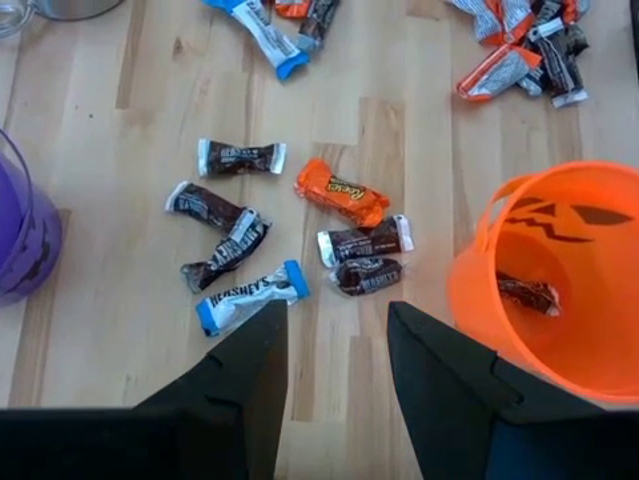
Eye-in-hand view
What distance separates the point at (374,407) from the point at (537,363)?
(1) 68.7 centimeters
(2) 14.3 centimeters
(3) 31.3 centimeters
(2) 14.3 centimeters

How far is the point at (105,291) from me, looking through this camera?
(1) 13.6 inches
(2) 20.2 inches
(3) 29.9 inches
(1) 13.6 inches

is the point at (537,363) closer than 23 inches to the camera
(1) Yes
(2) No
(1) Yes

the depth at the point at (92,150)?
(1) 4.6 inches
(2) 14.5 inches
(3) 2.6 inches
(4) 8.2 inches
(2) 14.5 inches

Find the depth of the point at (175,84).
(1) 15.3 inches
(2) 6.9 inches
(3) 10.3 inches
(1) 15.3 inches

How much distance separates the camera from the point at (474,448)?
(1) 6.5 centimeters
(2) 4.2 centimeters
(1) 6.5 centimeters

